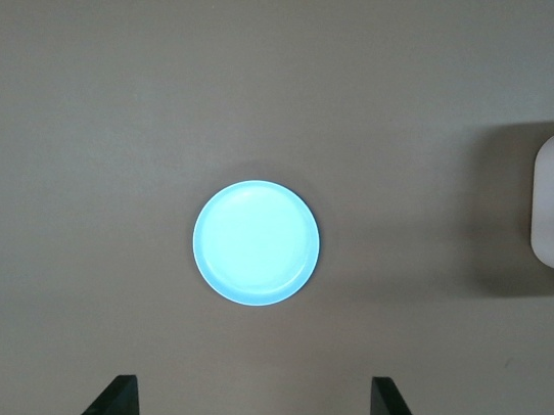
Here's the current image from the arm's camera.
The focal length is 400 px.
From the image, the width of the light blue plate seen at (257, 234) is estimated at 186 mm.
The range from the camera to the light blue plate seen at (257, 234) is 594 mm.
